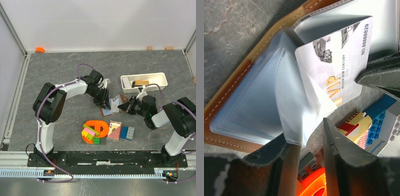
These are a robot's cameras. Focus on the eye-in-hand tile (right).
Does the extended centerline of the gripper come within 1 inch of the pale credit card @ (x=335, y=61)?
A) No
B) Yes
A) No
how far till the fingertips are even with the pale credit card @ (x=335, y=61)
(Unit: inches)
0.6 inches
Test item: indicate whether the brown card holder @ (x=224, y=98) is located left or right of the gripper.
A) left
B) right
A) left
